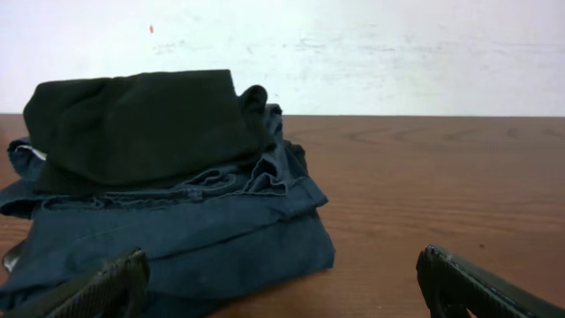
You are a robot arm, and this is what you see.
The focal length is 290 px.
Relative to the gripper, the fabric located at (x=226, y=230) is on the left.
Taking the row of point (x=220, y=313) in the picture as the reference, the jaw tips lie above it.
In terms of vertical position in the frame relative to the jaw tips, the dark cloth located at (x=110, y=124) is further up.
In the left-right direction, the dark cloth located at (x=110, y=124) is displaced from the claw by 15.8cm to the left.
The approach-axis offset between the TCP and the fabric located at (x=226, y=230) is 10.8cm.
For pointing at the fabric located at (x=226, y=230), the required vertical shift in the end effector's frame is down.
